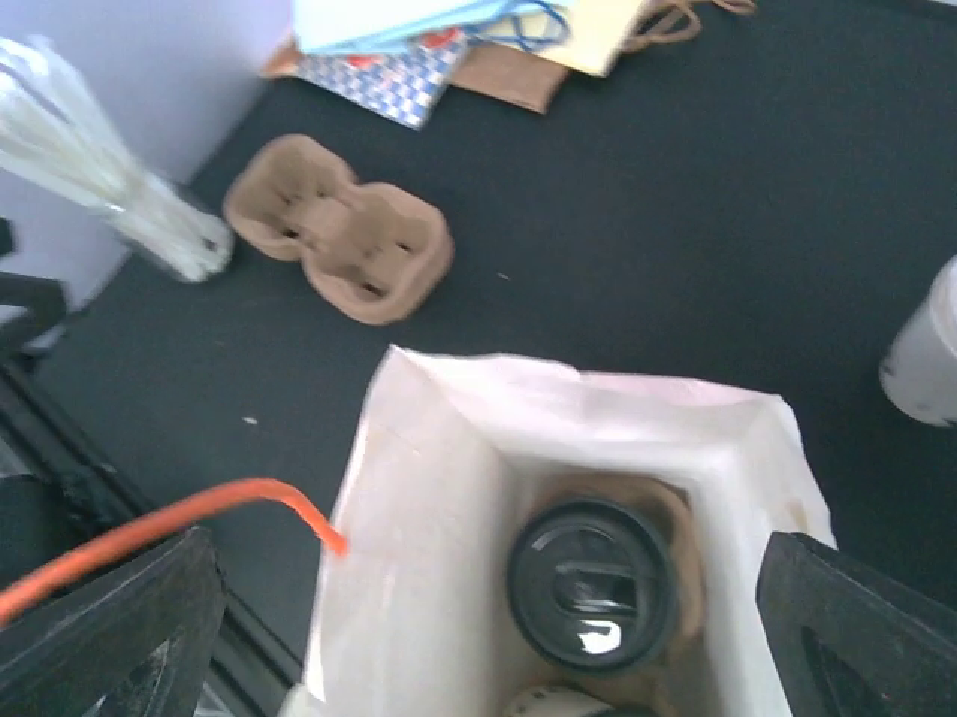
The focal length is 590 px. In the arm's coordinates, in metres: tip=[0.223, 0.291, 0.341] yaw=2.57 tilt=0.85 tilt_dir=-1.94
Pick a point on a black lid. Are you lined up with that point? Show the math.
Black lid: at (592, 590)
Going straight down, the gripper lands at: (584, 580)
Gap right in the picture ≈ 0.003 m
Gap up in the picture ≈ -0.005 m
Picture right, in the arm's axes = (cos(yaw), sin(yaw)) = (cos(2.57), sin(2.57)) = (-0.841, 0.541)
Picture up, in the arm's axes = (-sin(yaw), cos(yaw)) = (-0.541, -0.841)
Move = gap right · picture right + gap up · picture up = 0.003 · (-0.841, 0.541) + (-0.005) · (-0.541, -0.841) = (0.000, 0.006) m
New position = tip + move = (0.223, 0.291) + (0.000, 0.006) = (0.223, 0.297) m
Length of the move = √(0.000² + 0.006²) = 0.006 m
Lined up (within 0.02 m)? 0.006 < 0.02, so yes
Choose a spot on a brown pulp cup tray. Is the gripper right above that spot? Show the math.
Brown pulp cup tray: at (370, 245)
Going straight down, the gripper lands at: (584, 580)
Gap right in the picture ≈ -0.171 m
Gap up in the picture ≈ 0.270 m
Picture right, in the arm's axes = (cos(yaw), sin(yaw)) = (cos(2.57), sin(2.57)) = (-0.841, 0.541)
Picture up, in the arm's axes = (-sin(yaw), cos(yaw)) = (-0.541, -0.841)
Move = gap right · picture right + gap up · picture up = -0.171 · (-0.841, 0.541) + 0.270 · (-0.541, -0.841) = (-0.002, -0.320) m
New position = tip + move = (0.223, 0.291) + (-0.002, -0.320) = (0.221, -0.029) m
Length of the move = √((-0.002)² + (-0.320)²) = 0.320 m
Lined up (within 0.02 m)? 0.320 ≥ 0.02, so no
